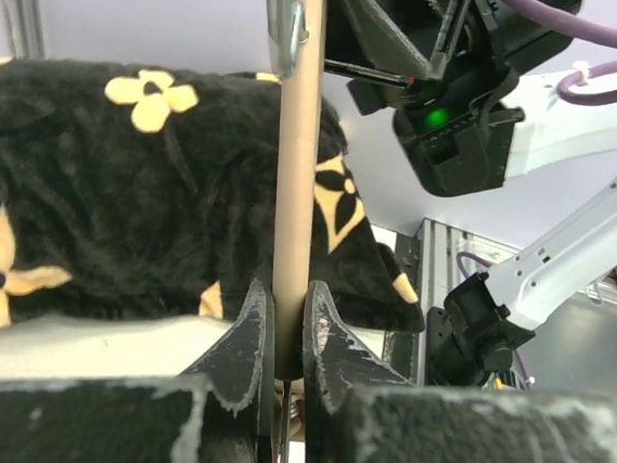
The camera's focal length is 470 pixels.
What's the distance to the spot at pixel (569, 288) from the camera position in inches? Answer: 17.6 inches or so.
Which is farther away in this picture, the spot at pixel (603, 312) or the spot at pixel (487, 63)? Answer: The spot at pixel (603, 312) is more distant.
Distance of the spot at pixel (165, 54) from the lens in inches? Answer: I'd say 29.5 inches.
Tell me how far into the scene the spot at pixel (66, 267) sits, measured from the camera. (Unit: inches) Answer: Somewhere near 18.3 inches.
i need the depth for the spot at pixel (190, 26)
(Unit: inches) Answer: 28.1 inches.
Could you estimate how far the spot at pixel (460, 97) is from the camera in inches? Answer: About 11.5 inches from the camera.
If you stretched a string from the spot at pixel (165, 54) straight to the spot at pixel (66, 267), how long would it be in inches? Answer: ~16.9 inches
